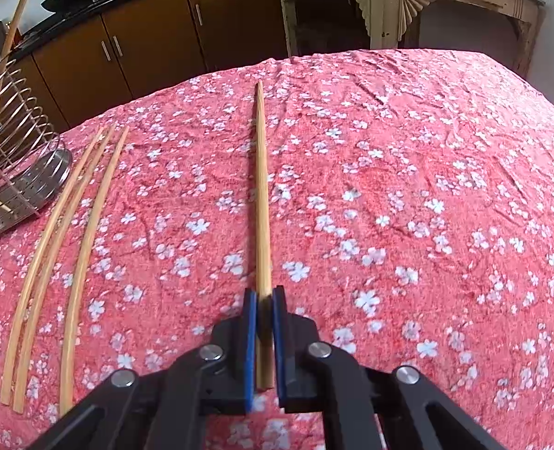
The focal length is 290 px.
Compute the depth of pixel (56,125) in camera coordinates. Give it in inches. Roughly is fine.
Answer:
40in
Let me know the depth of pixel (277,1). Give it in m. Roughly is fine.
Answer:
0.99m
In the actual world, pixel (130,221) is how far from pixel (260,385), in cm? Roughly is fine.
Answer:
13cm
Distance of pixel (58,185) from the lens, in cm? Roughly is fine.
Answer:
18cm
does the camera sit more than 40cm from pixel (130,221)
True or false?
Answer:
false
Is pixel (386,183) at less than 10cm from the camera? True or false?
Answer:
false
